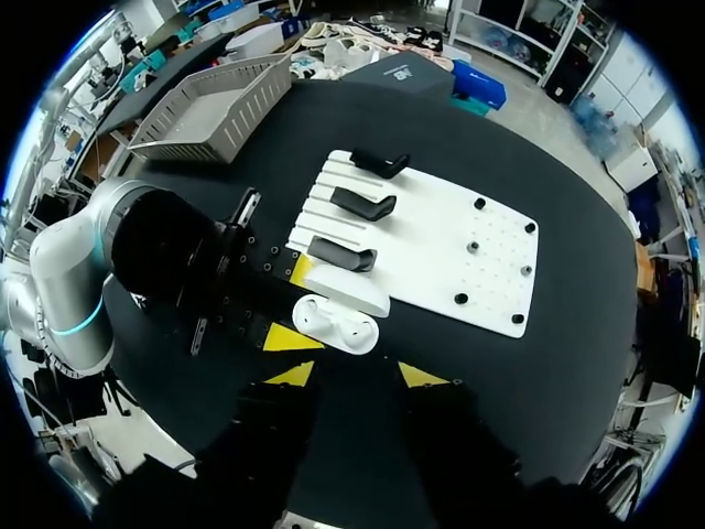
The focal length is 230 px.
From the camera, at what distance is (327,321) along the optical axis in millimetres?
122

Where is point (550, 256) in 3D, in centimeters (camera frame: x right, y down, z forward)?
(27.0, -2.9, 24.2)

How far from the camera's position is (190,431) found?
223mm

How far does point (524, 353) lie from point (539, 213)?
0.654ft

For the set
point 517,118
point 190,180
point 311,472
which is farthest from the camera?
point 517,118

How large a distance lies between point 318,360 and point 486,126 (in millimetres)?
437

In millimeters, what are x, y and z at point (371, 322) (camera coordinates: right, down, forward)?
(8, 24, 123)

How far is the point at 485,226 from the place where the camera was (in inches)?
9.66

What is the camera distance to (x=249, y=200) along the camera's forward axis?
0.158m

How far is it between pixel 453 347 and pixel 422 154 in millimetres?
250

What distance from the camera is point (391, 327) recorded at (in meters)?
0.240

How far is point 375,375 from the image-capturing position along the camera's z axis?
0.761 ft

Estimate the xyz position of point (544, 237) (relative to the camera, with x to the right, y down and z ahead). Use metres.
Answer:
(0.266, -0.056, 0.247)

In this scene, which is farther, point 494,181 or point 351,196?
point 494,181

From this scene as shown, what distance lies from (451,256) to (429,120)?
228 millimetres

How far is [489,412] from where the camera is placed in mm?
213

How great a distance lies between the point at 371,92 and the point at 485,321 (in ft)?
1.315

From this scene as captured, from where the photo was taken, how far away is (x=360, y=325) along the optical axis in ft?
0.395

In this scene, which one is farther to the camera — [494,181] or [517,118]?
[517,118]

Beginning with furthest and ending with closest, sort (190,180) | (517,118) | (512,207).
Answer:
(517,118) → (190,180) → (512,207)

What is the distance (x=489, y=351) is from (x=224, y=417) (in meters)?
0.343

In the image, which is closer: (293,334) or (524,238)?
(293,334)

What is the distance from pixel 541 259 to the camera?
0.242m
